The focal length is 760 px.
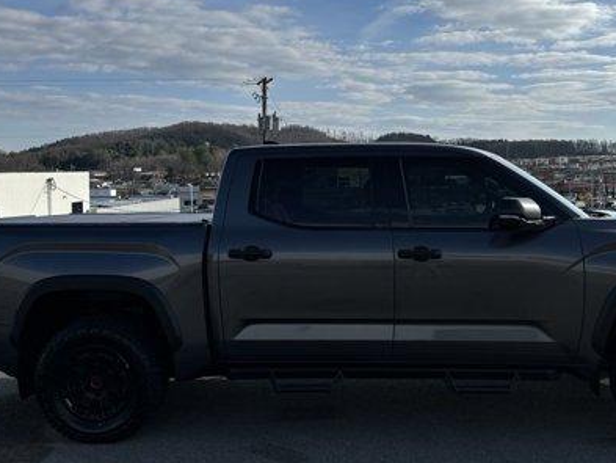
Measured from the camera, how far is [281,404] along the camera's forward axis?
218 inches

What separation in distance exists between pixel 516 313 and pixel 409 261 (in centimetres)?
71

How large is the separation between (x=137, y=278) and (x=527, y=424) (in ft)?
8.71

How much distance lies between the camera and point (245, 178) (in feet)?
16.0

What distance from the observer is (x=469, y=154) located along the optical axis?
4720mm

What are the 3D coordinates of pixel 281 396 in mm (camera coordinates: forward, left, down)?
(5725, 187, 1211)

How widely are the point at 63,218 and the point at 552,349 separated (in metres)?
3.38

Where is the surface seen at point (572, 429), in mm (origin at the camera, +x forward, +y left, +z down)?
(4782, -1693, 1263)

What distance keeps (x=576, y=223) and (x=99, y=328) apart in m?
2.99

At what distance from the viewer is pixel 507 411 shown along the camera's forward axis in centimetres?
518

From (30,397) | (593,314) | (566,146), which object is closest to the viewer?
(593,314)

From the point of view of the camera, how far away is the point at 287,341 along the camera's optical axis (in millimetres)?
4688

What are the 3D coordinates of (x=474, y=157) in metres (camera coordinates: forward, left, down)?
(4.71, -1.05, -0.47)

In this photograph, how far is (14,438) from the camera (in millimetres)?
5039

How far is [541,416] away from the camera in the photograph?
504 cm

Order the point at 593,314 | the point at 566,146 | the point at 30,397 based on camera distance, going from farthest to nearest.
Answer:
the point at 566,146
the point at 30,397
the point at 593,314

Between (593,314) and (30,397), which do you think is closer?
(593,314)

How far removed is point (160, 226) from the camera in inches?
190

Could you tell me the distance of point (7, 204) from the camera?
1803 inches

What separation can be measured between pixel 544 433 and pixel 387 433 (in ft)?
3.23

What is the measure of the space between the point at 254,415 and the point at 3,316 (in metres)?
1.73

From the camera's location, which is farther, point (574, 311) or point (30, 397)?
point (30, 397)

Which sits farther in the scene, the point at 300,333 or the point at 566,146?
the point at 566,146
